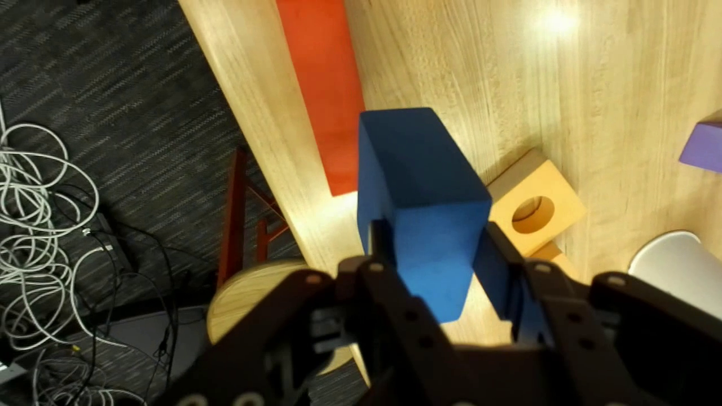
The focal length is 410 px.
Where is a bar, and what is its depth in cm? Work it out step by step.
Location: (330, 96)
Edges: (303, 99), (360, 83)
Size in the image = √((360 - 303)² + (99 - 83)²) = 59 px
Actual size ≈ 3.7 cm
Depth = focal length · actual size / size in the image = 410 · 3.7 / 59 = 25.7 cm
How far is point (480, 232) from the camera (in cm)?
15.6
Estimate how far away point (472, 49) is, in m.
0.29
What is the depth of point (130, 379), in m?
1.79
